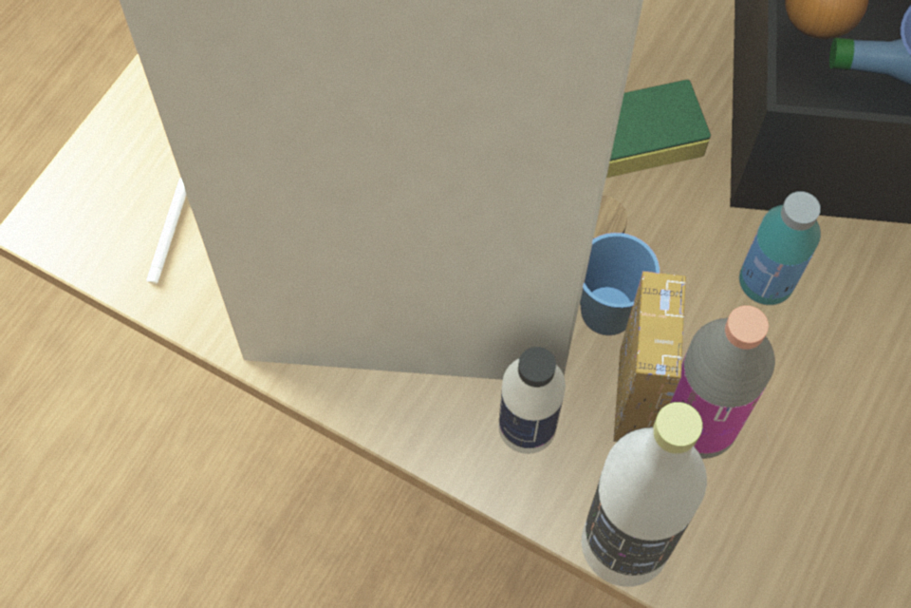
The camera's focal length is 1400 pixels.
the pen at pixel (167,235) camera distance:
1.31 meters.
point (606,199) depth from viewpoint:
1.26 meters.
camera depth of the bottle at pixel (726,376):
1.08 meters.
depth at point (645,16):
1.43 meters.
foreground pick, the sponge at pixel (659,128) vs point (322,236):
Point (322,236).
the cup at pixel (614,281) camera depth:
1.28 meters.
camera-to-point (776,332) distance:
1.28 meters.
depth of point (814,151):
1.23 meters.
